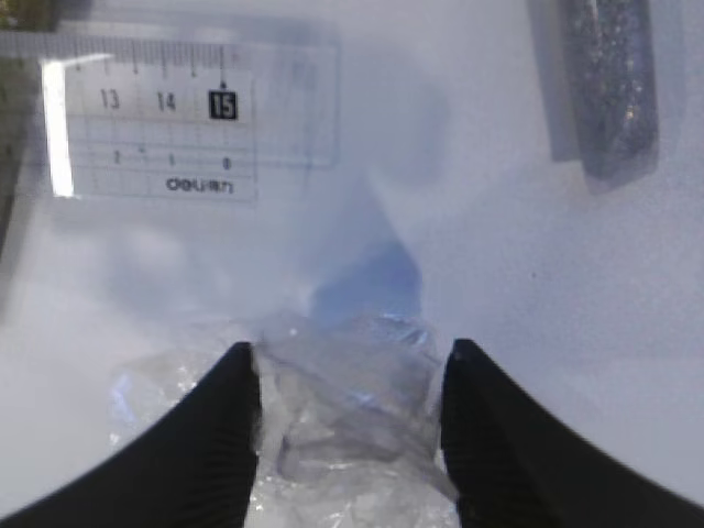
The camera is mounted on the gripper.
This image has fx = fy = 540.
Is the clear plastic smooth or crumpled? Crumpled
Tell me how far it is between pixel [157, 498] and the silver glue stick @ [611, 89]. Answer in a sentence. The straight-line distance between pixel [157, 498] and the silver glue stick @ [611, 89] is 96 millimetres.
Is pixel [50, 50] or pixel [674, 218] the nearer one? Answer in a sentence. Measured from the camera, the closer of pixel [50, 50] and pixel [674, 218] is pixel [50, 50].
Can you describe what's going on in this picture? Two black gripper fingers are positioned around a crumpled piece of clear plastic on a pale surface. The end of a see-through ruler shows at the upper left, and a grey, sparkly stick-like object pokes in at the upper right.
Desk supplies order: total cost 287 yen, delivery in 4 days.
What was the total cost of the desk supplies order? The desk supplies order cost 287 yen in total.
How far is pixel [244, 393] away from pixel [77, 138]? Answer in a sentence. Measured point to point, pixel [244, 393] and pixel [77, 138] are 60 millimetres apart.
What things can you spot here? Ruler, crumpled clear plastic, sparkly grey stick, black gripper fingers
